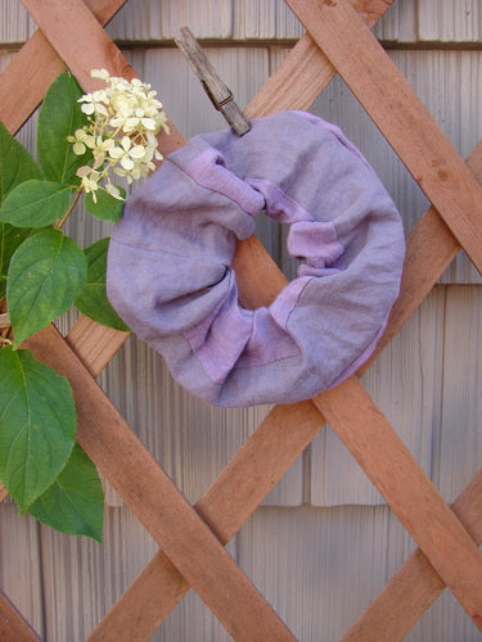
Query: Guess how far the green leaf at (43,281) is from the lens. (in centimetres) Digits only.
Result: 56.3
Query: Give the depth of the wooden clothespin at (212,82) relative to the camera. (in centimetres) Digits only.
Result: 58.7
Query: Does the camera see the spot at pixel (467,385) from a shorter distance than the purple hair scrunchie at (207,235)?
Result: No
Query: Less than 40 cm from the camera: is that where the spot at pixel (158,319) is?
Result: No
Query: Estimate the distance between the camera and the plant stem at (68,211). (in centimetres) Digits only.
Result: 59.0
Query: Measure the flower cluster at (118,132) to the plant stem at (68,211), straight line. (in centimetres) Digits only.
Result: 6.5
